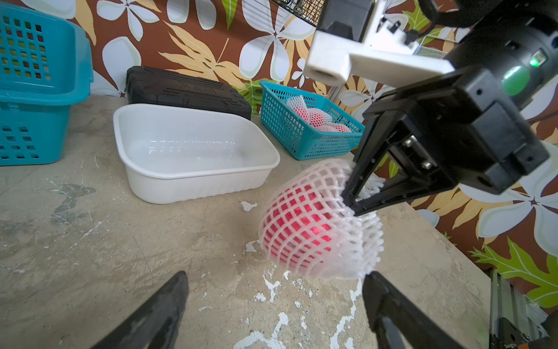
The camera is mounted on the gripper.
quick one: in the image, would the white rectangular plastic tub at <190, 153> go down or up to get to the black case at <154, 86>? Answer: Up.
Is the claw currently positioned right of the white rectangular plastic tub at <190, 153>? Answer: Yep.
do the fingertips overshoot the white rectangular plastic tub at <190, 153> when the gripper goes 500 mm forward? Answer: Yep.
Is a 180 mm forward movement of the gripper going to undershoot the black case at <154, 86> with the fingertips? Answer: Yep.
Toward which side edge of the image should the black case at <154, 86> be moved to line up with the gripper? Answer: Right.
